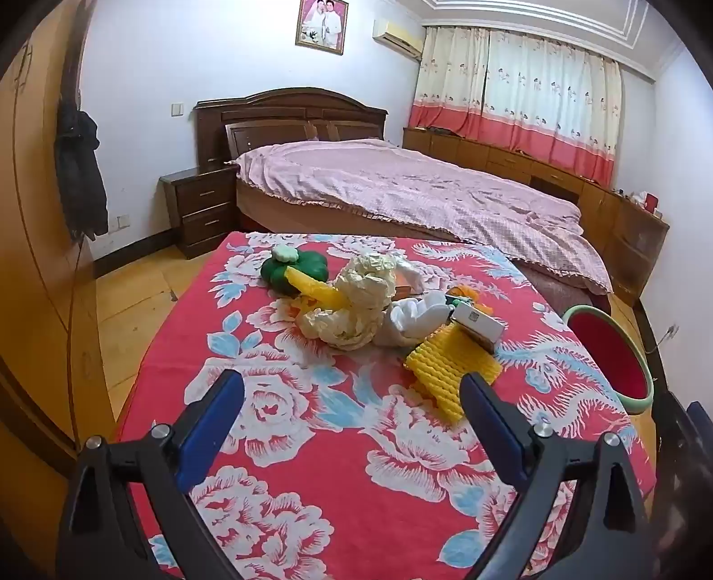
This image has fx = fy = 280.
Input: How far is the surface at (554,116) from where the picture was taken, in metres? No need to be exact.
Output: 2.05
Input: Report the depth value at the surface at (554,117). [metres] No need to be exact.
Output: 2.05
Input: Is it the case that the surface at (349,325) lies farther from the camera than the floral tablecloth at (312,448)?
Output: Yes.
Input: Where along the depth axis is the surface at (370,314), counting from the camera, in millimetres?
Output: 259
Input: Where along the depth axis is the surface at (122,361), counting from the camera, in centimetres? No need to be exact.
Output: 81
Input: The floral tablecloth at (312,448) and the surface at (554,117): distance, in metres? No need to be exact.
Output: 3.60
